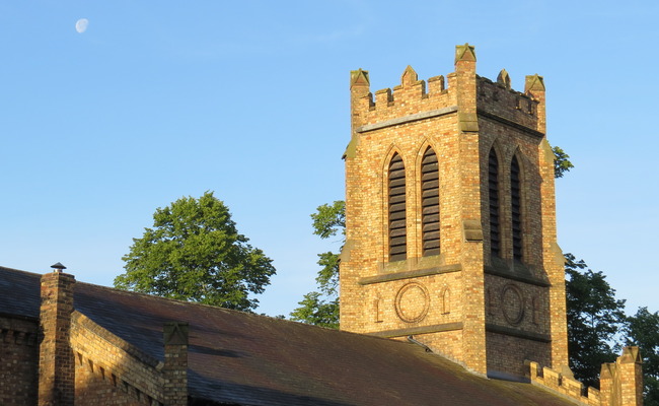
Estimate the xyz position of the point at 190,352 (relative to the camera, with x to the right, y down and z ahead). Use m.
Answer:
(-3.16, 3.39, 29.28)

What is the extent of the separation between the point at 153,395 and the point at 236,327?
8.44m

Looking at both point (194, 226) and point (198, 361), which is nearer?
point (198, 361)

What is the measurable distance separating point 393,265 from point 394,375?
28.8 feet

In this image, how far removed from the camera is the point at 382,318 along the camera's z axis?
43.7 metres

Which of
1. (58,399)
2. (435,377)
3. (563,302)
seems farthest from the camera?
(563,302)

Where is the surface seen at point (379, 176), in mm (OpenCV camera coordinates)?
(1758, -941, 45250)

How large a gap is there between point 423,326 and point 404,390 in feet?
28.5

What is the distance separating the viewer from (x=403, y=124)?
44906 mm

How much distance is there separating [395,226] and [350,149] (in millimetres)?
3389

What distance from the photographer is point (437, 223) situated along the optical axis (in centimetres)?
4350

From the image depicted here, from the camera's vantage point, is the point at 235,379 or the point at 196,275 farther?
the point at 196,275

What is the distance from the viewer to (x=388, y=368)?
119 ft

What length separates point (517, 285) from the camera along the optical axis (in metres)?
44.2

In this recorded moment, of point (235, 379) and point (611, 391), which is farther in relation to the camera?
point (611, 391)

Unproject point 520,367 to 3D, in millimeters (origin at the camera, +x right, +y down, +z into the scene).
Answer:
(6412, 5527, 43344)

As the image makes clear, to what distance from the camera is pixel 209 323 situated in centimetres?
3325

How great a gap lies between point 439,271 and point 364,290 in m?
3.14

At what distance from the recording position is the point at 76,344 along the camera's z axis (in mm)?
27391

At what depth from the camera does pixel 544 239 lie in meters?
45.9

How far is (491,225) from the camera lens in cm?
4403

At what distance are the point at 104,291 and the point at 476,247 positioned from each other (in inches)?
569

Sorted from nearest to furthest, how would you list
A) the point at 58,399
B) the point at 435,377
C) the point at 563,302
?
the point at 58,399, the point at 435,377, the point at 563,302
